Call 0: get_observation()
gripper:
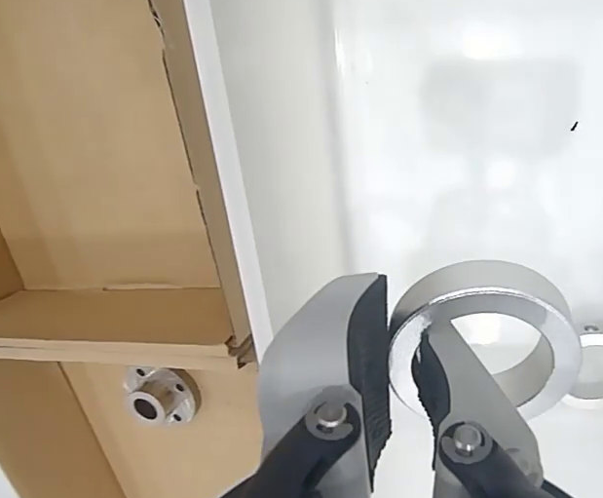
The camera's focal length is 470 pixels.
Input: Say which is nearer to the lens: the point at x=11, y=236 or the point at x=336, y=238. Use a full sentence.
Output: Comparing the point at x=11, y=236 with the point at x=336, y=238, the nearer to the camera is the point at x=336, y=238.
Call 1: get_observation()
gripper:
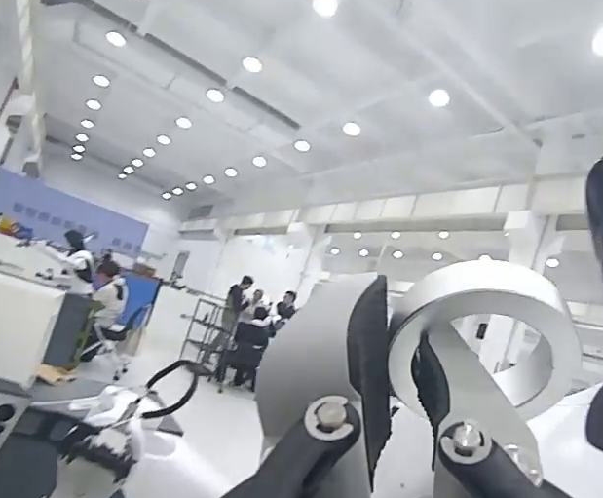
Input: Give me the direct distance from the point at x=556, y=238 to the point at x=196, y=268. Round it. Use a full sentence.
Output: Taking depth into account, the point at x=556, y=238 and the point at x=196, y=268 are 522 cm apart.
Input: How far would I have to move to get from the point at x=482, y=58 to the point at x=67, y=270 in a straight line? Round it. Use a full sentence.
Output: The distance separating the point at x=482, y=58 and the point at x=67, y=270 is roughly 433 cm.
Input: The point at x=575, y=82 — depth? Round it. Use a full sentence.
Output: The estimated depth of the point at x=575, y=82 from the camera is 429 cm.
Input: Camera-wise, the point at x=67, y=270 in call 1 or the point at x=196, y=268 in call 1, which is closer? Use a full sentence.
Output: Comparing the point at x=67, y=270 in call 1 with the point at x=196, y=268 in call 1, the nearer to the camera is the point at x=67, y=270 in call 1.
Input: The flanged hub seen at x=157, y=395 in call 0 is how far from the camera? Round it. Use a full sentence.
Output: Along the camera's viewing axis, the flanged hub seen at x=157, y=395 in call 0 is 33 cm out.
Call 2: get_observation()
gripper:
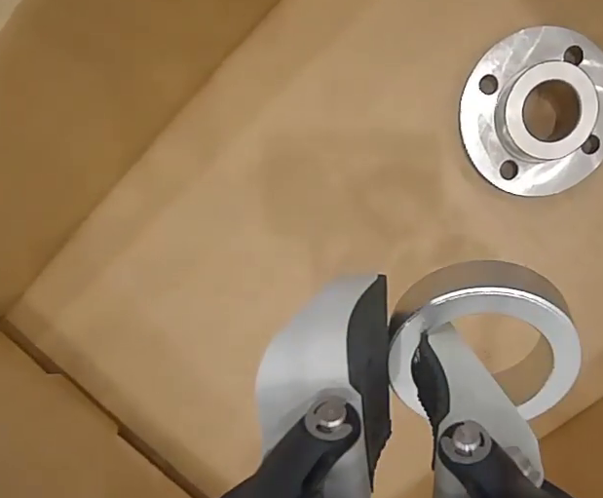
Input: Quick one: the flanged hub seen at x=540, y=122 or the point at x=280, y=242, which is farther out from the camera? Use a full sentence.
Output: Checking the point at x=280, y=242 against the flanged hub seen at x=540, y=122, the farther from the camera turns out to be the point at x=280, y=242.
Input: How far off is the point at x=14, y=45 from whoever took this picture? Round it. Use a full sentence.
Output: In this image, the depth of the point at x=14, y=45 is roughly 15 cm.
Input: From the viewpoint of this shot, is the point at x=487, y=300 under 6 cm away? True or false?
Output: false
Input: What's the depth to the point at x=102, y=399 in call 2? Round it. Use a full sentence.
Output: The range from the camera to the point at x=102, y=399 in call 2 is 23 cm.
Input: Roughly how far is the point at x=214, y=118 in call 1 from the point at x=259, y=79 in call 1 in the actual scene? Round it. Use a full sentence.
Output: The real-world distance between the point at x=214, y=118 in call 1 and the point at x=259, y=79 in call 1 is approximately 143 cm.
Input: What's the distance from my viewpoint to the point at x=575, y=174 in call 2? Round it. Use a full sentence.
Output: Along the camera's viewing axis, the point at x=575, y=174 in call 2 is 16 cm out.
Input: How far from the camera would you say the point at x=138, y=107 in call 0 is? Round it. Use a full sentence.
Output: The depth at the point at x=138, y=107 in call 0 is 28 cm.
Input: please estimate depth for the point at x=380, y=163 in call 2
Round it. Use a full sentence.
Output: The point at x=380, y=163 in call 2 has a depth from the camera of 18 cm.
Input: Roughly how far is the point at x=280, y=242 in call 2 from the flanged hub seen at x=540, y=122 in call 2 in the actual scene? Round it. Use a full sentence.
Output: The distance from the point at x=280, y=242 in call 2 to the flanged hub seen at x=540, y=122 in call 2 is 11 cm.
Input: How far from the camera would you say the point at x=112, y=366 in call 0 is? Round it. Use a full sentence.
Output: From where the picture was taken, the point at x=112, y=366 in call 0 is about 37 cm away.
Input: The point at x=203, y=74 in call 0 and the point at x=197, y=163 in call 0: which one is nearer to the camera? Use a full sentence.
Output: Of the point at x=203, y=74 in call 0 and the point at x=197, y=163 in call 0, the shallower in depth is the point at x=203, y=74 in call 0.
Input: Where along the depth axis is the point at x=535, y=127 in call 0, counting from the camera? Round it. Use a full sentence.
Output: Relative to the camera, the point at x=535, y=127 in call 0 sits at a depth of 21 cm.
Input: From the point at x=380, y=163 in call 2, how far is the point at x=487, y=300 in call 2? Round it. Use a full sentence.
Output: The distance from the point at x=380, y=163 in call 2 to the point at x=487, y=300 in call 2 is 9 cm.
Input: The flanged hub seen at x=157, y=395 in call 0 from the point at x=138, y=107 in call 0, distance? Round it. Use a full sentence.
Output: A string stretched from the flanged hub seen at x=157, y=395 in call 0 to the point at x=138, y=107 in call 0 would measure 18 cm.
